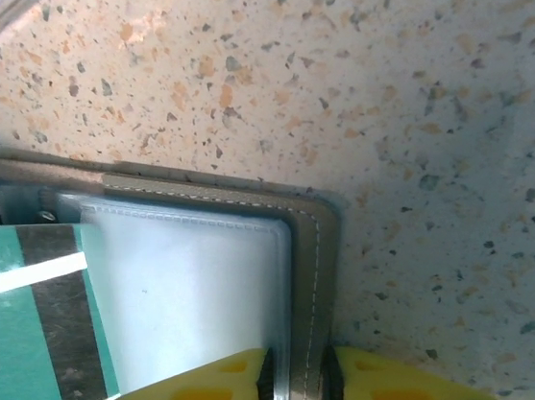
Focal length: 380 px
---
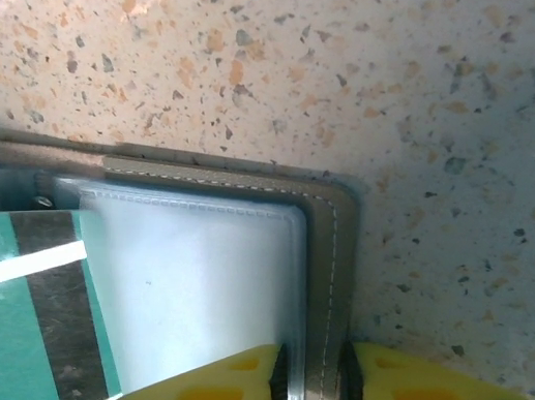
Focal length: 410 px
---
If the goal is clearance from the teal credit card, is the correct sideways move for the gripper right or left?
Right.
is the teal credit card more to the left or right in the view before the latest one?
Left.
